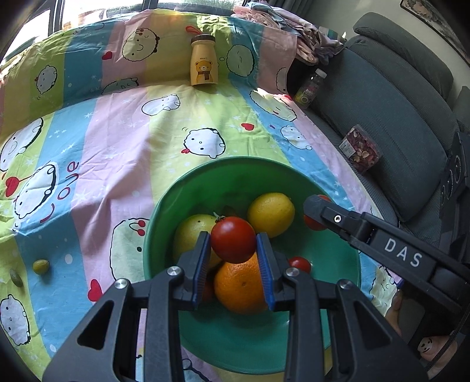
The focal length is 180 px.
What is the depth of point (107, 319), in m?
0.043
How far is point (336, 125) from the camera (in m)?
0.531
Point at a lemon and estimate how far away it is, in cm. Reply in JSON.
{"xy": [271, 212], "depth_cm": 19.4}
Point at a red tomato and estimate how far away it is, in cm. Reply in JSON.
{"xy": [232, 236], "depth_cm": 11.3}
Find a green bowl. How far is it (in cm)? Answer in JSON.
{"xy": [231, 341], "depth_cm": 13.3}
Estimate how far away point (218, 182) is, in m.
0.197
